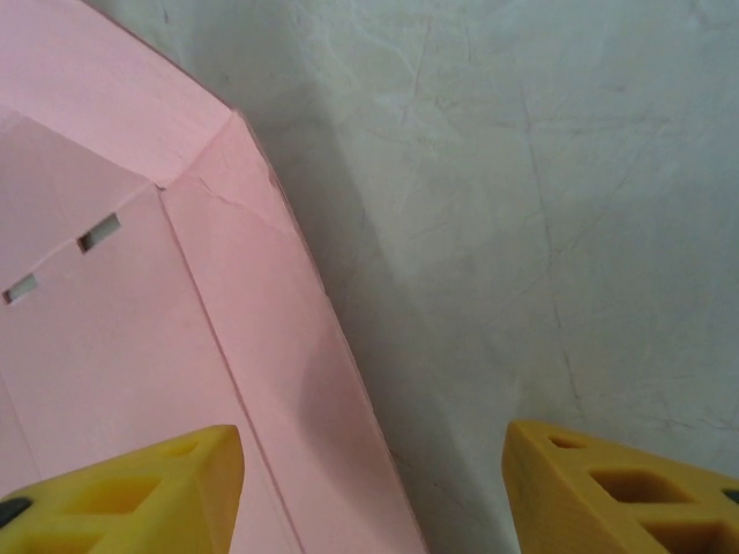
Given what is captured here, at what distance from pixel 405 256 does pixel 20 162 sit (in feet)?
0.43

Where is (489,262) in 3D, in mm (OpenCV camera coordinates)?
(26, -3, 95)

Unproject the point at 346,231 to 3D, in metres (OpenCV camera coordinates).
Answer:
(-0.004, -0.011, 0.106)

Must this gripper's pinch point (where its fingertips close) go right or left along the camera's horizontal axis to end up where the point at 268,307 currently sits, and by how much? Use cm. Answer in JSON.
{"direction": "left", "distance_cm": 2.6}

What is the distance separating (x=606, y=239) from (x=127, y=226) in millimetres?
123

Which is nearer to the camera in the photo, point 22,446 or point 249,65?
point 249,65

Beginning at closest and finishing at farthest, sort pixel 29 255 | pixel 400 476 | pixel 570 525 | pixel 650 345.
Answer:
pixel 570 525 < pixel 650 345 < pixel 400 476 < pixel 29 255

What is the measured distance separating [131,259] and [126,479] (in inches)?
3.05

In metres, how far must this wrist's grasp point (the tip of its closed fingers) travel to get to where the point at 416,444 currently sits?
0.02

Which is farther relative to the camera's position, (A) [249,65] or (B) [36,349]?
(B) [36,349]

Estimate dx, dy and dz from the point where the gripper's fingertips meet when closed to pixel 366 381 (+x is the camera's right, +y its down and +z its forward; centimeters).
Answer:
(-0.1, -1.0, 1.6)

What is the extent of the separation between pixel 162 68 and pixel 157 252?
0.167ft

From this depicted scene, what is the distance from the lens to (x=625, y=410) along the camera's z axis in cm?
8.8

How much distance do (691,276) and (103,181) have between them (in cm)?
14.7

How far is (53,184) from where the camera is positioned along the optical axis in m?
0.14

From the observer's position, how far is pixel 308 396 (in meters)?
0.12

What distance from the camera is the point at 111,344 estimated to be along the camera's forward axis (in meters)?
0.14

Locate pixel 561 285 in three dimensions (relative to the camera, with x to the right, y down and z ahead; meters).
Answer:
(0.039, 0.001, 0.090)

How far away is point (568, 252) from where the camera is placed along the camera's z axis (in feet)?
0.29

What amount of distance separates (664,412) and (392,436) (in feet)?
0.19

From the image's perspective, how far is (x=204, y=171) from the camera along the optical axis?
11.7 centimetres

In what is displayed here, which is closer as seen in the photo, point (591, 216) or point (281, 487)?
point (591, 216)

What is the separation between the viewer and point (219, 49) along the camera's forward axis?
11.2cm

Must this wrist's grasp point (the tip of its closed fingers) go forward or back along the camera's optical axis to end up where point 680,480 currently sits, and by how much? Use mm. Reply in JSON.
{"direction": "back", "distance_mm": 28}

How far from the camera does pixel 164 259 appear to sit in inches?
5.00

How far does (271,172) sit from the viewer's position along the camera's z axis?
11.0 centimetres

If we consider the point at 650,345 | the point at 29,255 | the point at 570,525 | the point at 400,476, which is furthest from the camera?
the point at 29,255
